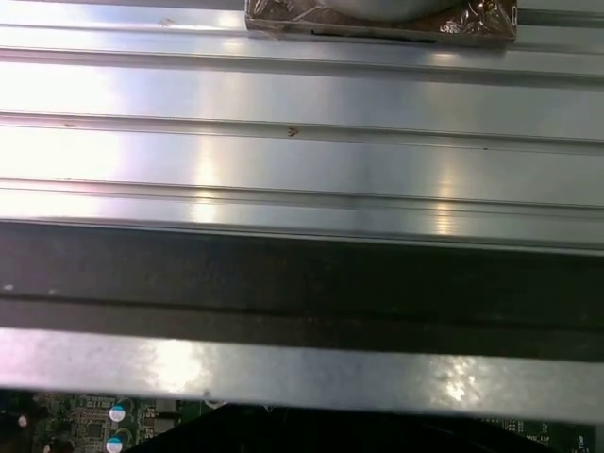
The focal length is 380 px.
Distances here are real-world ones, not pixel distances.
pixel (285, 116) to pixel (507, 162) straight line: 13.4 cm
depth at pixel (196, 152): 22.2 cm
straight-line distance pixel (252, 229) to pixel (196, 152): 5.7 cm
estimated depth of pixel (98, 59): 22.5 cm
